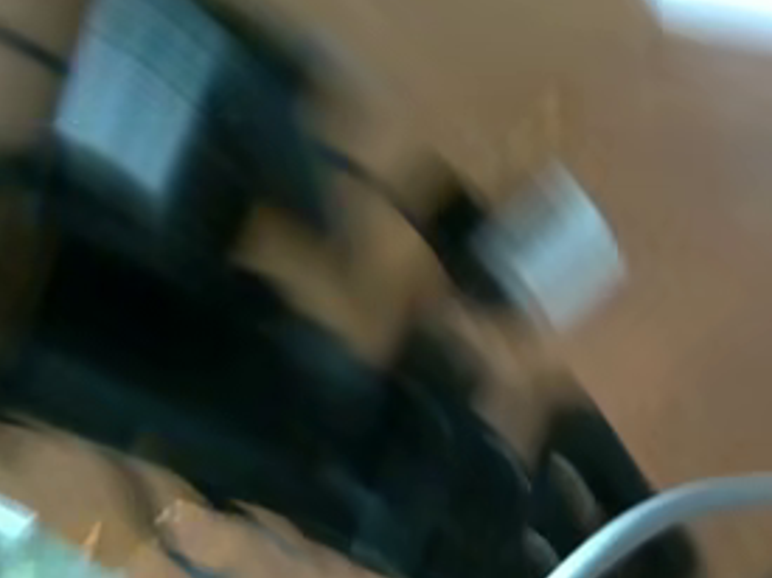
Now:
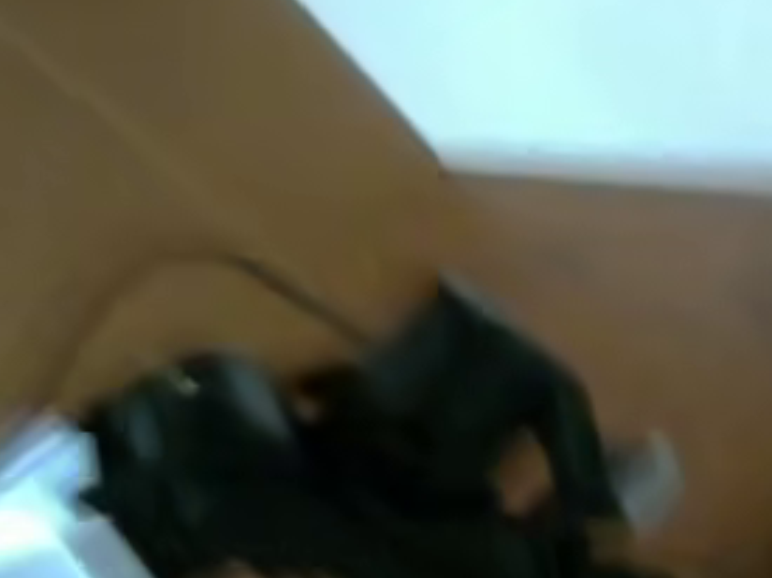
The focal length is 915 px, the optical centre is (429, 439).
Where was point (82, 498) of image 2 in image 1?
moved
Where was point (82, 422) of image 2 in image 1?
moved
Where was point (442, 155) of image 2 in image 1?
[664, 16]
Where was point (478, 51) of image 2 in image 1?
out of view
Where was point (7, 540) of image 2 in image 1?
moved
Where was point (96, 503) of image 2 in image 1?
moved
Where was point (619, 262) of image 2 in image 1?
out of view
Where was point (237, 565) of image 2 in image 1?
moved
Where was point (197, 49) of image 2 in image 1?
out of view
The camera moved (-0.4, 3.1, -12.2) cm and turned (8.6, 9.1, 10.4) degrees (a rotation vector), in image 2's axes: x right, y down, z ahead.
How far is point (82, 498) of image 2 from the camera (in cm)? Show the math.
Match in image 1: it moved, so can't triangulate
Depth ≈ 28.5 cm
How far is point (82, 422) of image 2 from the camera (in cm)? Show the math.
Match in image 1: it moved, so can't triangulate
Depth ≈ 31.3 cm
